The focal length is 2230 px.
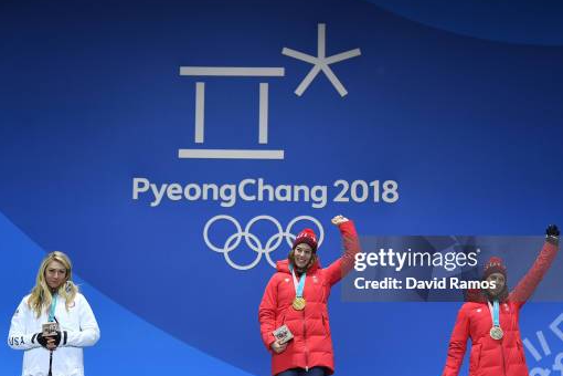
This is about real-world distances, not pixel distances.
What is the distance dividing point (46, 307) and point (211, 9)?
14.2ft

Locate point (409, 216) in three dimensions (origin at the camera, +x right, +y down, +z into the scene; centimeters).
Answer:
(98, 22, 1719)

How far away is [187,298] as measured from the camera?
56.5ft

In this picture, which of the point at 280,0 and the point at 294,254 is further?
the point at 280,0

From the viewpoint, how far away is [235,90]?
1742cm

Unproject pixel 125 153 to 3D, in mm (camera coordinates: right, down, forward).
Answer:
(-1222, -272, 17406)

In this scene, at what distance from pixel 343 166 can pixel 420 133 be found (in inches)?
25.6

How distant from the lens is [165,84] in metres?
17.5

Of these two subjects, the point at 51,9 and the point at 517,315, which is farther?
the point at 51,9

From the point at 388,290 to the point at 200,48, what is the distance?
242 cm

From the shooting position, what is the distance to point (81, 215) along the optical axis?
17327mm

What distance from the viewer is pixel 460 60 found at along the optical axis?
57.1 ft

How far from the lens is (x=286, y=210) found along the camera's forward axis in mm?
17265

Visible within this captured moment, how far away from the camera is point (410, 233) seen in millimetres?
17140

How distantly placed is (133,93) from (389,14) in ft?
6.91

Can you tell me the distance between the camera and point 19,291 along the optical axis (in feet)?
56.9

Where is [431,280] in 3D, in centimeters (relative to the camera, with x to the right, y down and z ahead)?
(115, 71, 1709)

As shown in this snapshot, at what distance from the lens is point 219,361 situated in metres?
17.1

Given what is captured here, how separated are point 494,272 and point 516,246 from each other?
2356 mm

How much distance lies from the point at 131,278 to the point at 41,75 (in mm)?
1764

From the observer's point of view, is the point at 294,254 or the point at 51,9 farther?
the point at 51,9
